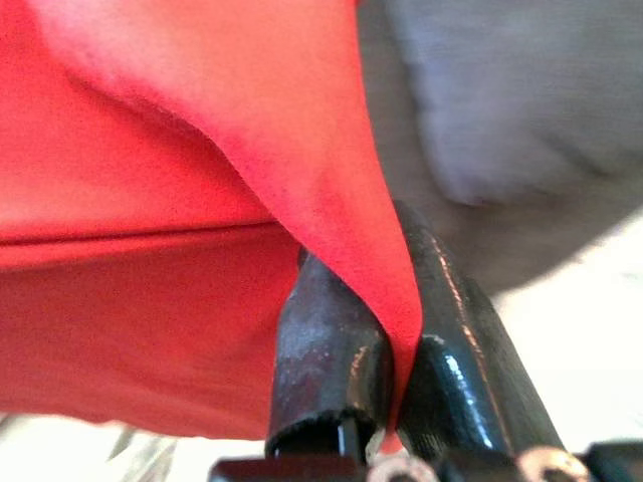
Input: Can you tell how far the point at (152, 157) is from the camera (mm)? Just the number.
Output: 82
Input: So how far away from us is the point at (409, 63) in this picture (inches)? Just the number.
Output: 14.8
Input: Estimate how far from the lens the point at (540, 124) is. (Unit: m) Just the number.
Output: 0.278
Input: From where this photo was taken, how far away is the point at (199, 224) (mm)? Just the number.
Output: 82
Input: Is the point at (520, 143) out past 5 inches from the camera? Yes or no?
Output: Yes
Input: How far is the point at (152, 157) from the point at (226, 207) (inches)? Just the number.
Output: 0.7
